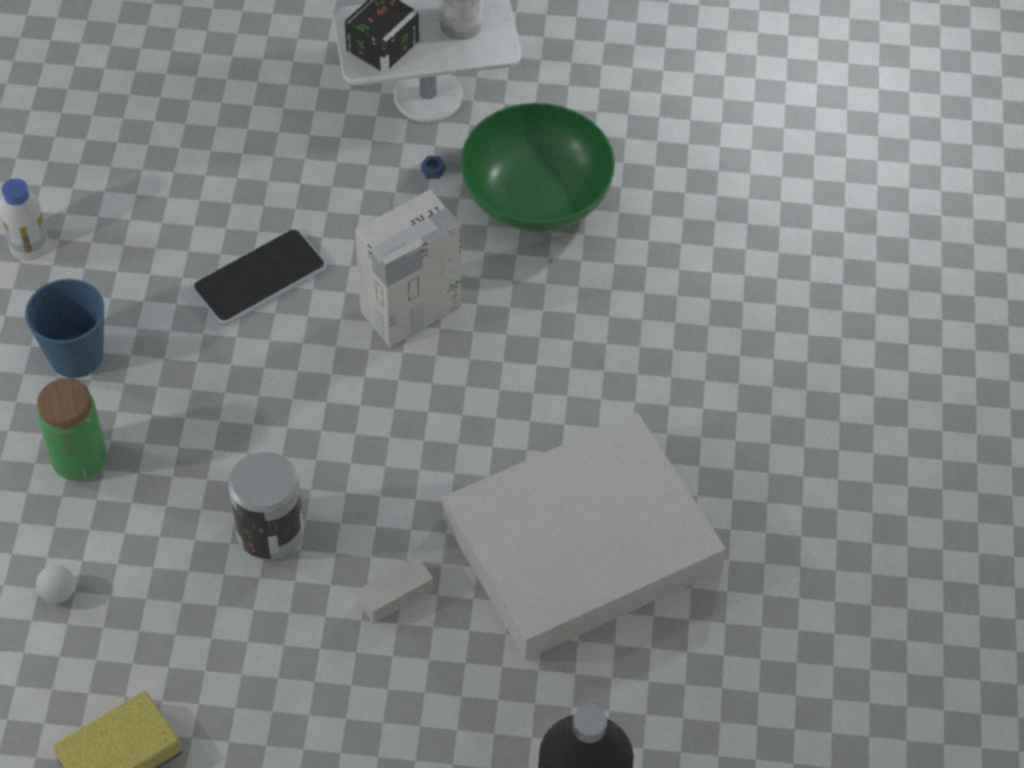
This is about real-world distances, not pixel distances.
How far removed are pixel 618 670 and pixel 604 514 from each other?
171 mm

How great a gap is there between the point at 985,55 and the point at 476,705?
3.666ft

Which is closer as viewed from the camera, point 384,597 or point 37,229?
point 384,597

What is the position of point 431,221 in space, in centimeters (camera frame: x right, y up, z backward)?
(-9.0, 18.1, -253.5)

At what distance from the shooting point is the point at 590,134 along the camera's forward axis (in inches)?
108.51

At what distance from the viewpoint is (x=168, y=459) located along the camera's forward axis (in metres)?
2.543

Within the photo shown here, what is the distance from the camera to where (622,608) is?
242.8cm

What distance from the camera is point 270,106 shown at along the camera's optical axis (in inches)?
111.50

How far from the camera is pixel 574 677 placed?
7.879ft

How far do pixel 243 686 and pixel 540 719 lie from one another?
0.314 m

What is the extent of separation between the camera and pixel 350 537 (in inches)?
98.09

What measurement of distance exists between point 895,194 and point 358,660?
896 mm

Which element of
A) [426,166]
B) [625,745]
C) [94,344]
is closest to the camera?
[625,745]

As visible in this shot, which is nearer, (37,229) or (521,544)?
(521,544)

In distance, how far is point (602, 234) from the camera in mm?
2729

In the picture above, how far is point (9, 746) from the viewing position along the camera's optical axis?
2347mm

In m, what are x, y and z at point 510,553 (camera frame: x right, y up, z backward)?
(-0.002, -0.181, -2.431)
